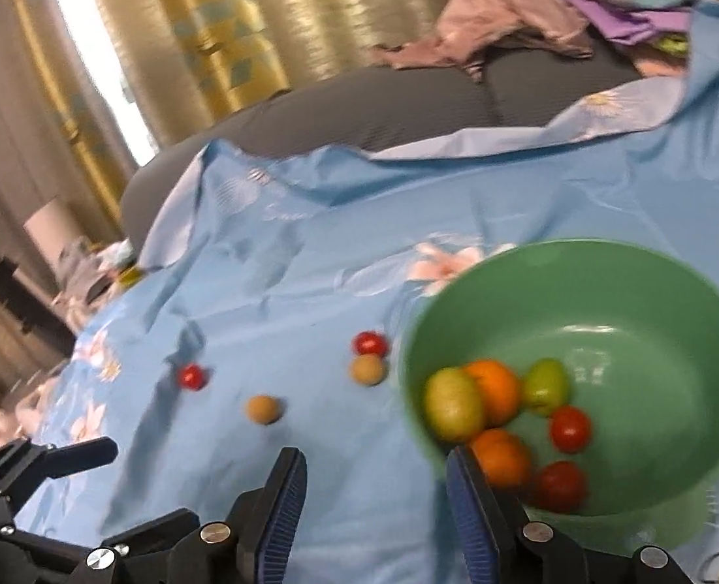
Prompt: depth from camera for the spot at (278, 501)
Response: Roughly 8.1 centimeters.

Prompt: camera to the spot at (133, 180) distance pls
Response: Estimated at 76.2 centimeters.

Prompt: Estimate the distance between the camera and the spot at (95, 400).
Response: The depth is 43.3 centimeters.

Prompt: For the log: distance between the spot at (379, 338) and the spot at (133, 180)?
Response: It's about 73.0 centimeters.

Prompt: Depth reading at the spot at (379, 338)?
Response: I'd say 33.2 centimeters.

Prompt: depth from camera for the spot at (366, 312)
Response: Roughly 38.9 centimeters.

Prompt: Hey, which is nearer the camera, the spot at (239, 256) or the spot at (264, 577)?
Response: Looks like the spot at (264, 577).

